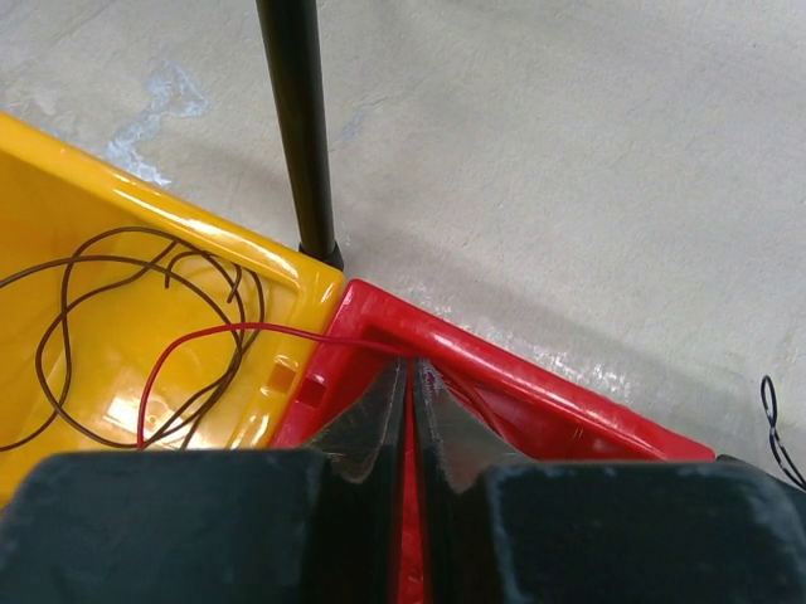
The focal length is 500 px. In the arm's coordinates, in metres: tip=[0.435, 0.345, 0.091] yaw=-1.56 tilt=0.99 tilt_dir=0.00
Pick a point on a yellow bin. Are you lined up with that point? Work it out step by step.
Yellow bin: at (63, 195)
Going straight down, the gripper lands at: (408, 368)
Offset right in the picture ≈ -0.106 m
Offset up in the picture ≈ 0.053 m
Picture right, in the arm's axes = (cos(yaw), sin(yaw)) = (cos(-1.56), sin(-1.56)) = (0.011, -1.000)
Picture up, in the arm's axes = (-sin(yaw), cos(yaw)) = (1.000, 0.011)
Move = offset right · picture right + offset up · picture up = -0.106 · (0.011, -1.000) + 0.053 · (1.000, 0.011) = (0.052, 0.107) m
New position = tip + move = (0.435, 0.345) + (0.052, 0.107) = (0.487, 0.452) m
Distance to move = √(0.052² + 0.107²) = 0.119 m
Lined up (within 0.02 m)? 0.119 ≥ 0.02, so no
